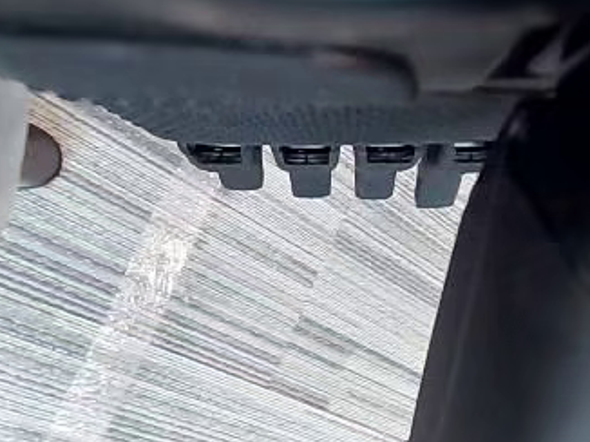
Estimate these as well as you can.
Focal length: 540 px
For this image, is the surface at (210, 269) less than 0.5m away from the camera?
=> Nope.
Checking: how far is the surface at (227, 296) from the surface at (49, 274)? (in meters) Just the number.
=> 0.172
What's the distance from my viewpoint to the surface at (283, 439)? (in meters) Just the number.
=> 0.640
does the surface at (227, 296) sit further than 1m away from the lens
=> Nope.
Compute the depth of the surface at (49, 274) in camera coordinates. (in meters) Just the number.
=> 0.521
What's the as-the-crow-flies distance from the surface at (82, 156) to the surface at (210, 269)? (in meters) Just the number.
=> 0.166
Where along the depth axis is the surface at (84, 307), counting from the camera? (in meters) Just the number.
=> 0.535
